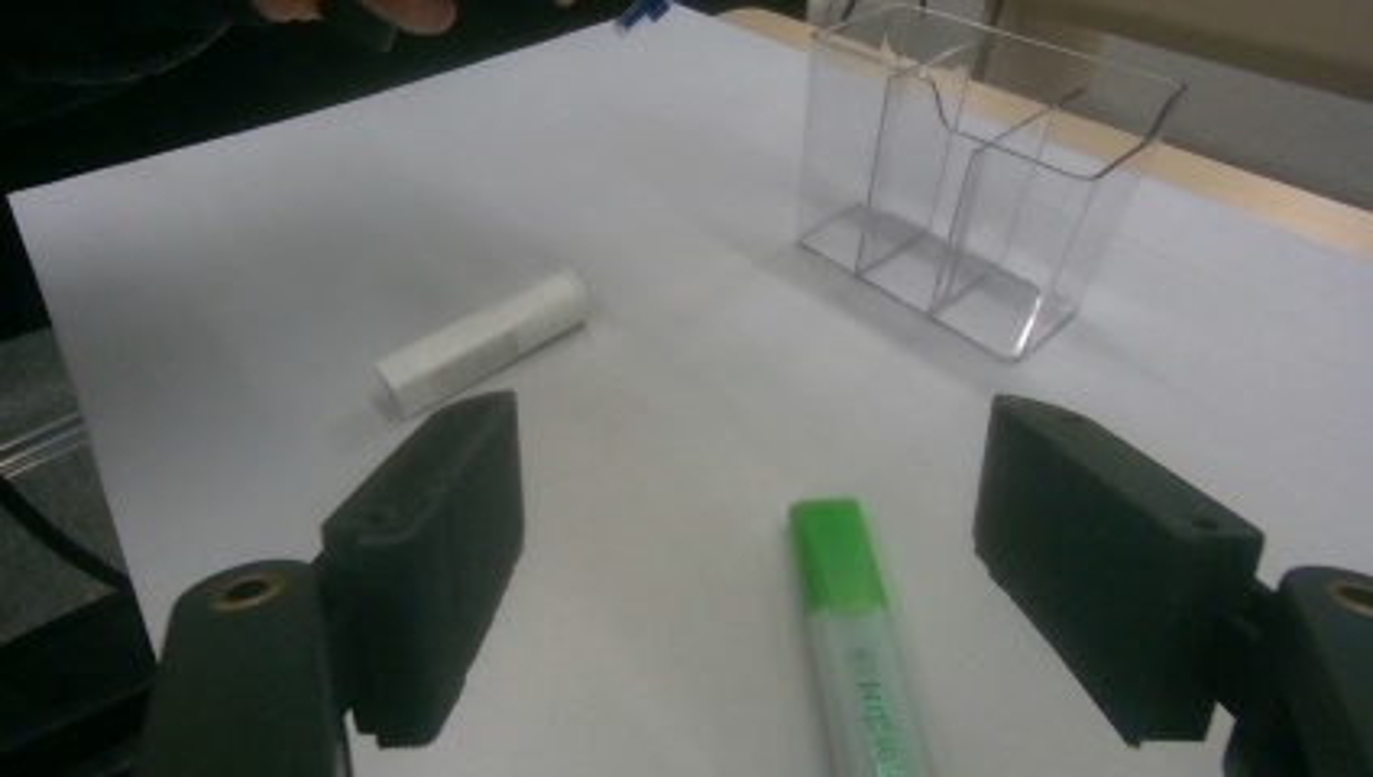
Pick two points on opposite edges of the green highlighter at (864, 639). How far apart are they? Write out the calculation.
Physical size ≈ 2.5 cm
Edge pixels: (810, 654), (895, 631)
Size in the image = √((895 − 810)² + (654 − 631)²) = 88 px
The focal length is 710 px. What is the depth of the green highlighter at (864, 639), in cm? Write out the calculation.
Distance = focal length × physical size ÷ size in the image = 710 × 2.5 ÷ 88 = 20.2 cm
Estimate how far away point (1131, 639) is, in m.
0.072
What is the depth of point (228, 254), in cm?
36.4
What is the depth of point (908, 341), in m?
0.306
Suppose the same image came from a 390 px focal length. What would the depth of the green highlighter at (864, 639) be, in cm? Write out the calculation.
Distance = focal length × physical size ÷ size in the image = 390 × 2.5 ÷ 88 = 11.1 cm
